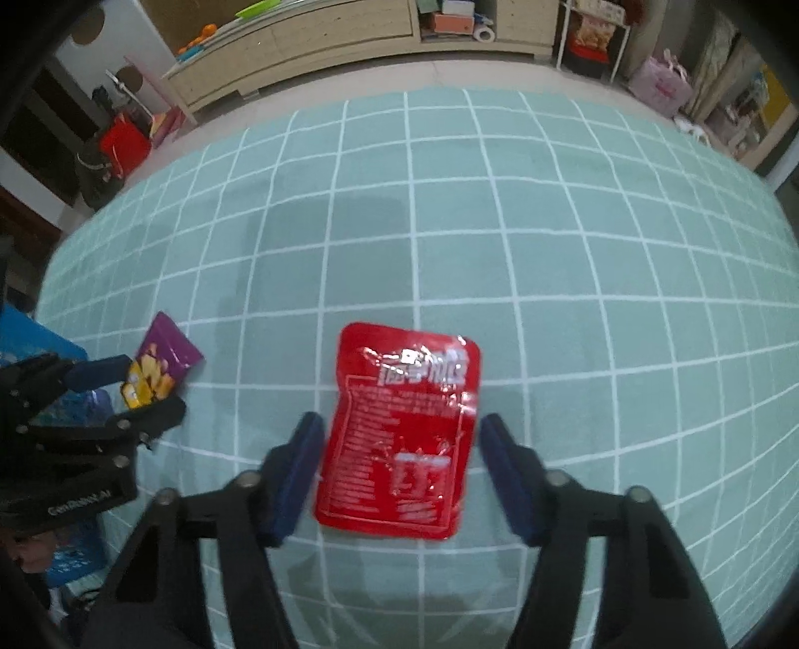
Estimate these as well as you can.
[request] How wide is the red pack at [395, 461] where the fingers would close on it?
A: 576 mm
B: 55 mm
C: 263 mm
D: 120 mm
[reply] B
